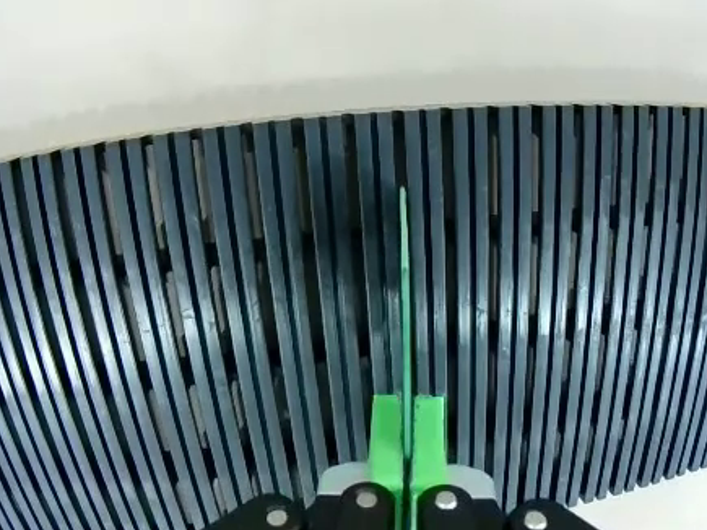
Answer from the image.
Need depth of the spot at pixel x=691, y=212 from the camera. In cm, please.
About 20 cm
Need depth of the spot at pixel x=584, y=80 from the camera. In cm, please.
About 21 cm
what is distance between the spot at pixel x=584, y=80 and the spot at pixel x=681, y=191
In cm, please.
About 6 cm
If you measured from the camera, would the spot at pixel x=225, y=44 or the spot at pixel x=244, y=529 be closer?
The spot at pixel x=244, y=529
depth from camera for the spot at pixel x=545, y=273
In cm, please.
About 20 cm
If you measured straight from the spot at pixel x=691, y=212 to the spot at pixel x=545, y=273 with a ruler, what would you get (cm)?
About 7 cm
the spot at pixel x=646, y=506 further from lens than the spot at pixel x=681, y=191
Yes
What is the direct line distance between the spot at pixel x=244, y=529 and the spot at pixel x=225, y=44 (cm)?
About 16 cm
